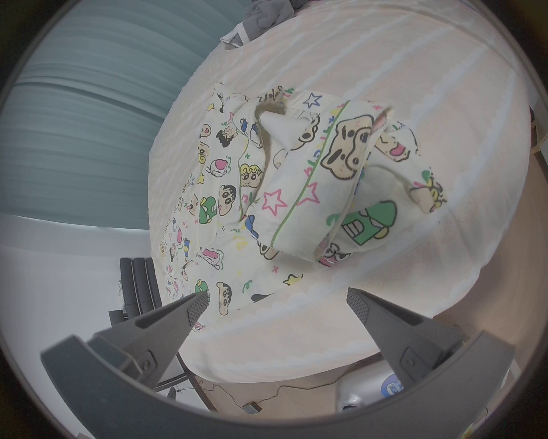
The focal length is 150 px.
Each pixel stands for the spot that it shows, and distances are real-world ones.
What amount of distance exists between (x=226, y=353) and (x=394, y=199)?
0.326 metres

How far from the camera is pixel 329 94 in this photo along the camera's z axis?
148 millimetres

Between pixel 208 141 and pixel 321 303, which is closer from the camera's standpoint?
pixel 321 303

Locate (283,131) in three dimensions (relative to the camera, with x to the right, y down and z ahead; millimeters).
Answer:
(10, -97, 147)

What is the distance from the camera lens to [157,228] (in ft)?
1.597

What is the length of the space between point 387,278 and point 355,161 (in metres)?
0.099

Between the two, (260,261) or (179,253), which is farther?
(179,253)

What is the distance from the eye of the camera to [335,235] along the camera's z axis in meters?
0.107

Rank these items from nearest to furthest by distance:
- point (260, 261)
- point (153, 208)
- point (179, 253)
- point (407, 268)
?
point (407, 268) < point (260, 261) < point (179, 253) < point (153, 208)

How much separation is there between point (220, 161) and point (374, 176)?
24.7 centimetres

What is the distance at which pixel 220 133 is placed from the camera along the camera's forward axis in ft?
0.826

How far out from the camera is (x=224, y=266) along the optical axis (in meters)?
0.199

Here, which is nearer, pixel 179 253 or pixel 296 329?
pixel 296 329

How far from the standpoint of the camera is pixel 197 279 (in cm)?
23.6

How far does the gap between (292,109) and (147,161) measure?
5.684 ft

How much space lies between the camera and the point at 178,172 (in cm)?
38.8

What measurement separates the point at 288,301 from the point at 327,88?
0.272m

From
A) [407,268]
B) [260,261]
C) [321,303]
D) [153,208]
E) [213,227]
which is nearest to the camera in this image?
[407,268]

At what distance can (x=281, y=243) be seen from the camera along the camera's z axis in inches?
4.72

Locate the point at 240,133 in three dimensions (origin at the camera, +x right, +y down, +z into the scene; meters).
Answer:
(-0.059, -0.150, 0.233)

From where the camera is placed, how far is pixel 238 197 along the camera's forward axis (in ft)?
0.685

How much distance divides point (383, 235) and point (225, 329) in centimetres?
26.0

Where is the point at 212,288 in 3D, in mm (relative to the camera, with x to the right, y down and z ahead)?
(-97, 110, 212)
